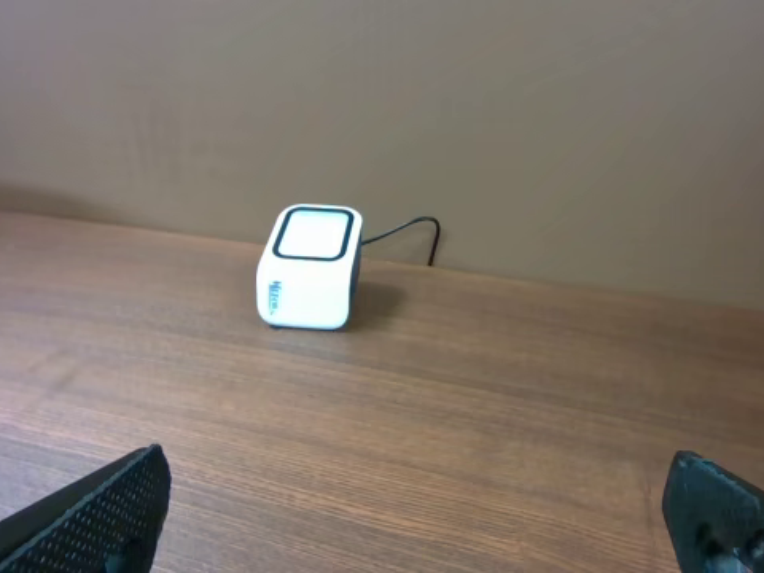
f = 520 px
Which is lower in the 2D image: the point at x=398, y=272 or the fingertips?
In the 2D image, the fingertips appear lower than the point at x=398, y=272.

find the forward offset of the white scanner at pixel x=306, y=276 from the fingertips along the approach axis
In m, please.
The white scanner at pixel x=306, y=276: 0.369m.

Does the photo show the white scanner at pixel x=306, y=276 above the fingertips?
Yes.

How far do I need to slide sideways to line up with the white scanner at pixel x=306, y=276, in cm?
My estimate is 10.5cm to the left.

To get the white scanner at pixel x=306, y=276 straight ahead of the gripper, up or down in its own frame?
It's down.

